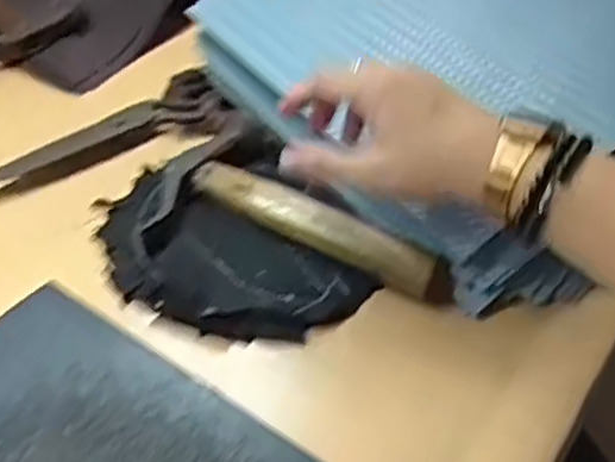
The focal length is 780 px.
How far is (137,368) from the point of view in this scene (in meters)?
0.424

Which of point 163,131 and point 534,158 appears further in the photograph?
point 163,131

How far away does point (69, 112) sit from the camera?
643 millimetres

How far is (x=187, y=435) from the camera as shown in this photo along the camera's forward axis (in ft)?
1.312

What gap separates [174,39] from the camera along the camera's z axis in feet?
2.171

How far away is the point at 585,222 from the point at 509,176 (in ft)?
0.148

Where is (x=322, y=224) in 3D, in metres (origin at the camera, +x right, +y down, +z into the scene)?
(0.010, -0.004, 0.510)

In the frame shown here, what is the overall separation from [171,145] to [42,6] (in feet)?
0.634

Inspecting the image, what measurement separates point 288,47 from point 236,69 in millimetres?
43

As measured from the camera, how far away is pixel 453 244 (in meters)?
0.485

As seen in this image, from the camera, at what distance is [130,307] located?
48.5 cm

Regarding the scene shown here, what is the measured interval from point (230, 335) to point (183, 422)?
0.079 meters

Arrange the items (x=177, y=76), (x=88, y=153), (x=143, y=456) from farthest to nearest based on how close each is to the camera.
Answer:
1. (x=177, y=76)
2. (x=88, y=153)
3. (x=143, y=456)

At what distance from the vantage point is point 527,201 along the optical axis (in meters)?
0.404

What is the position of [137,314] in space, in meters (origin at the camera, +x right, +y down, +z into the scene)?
(-0.104, 0.051, 0.483)

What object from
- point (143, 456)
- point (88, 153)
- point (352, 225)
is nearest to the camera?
point (143, 456)

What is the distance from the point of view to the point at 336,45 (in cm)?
58.5

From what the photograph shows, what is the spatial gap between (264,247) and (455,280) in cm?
12.6

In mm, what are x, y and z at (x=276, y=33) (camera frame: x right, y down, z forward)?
(-24, -150, 599)

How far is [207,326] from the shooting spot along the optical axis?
0.474m

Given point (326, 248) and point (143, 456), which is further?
point (326, 248)

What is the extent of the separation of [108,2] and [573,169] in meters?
0.488
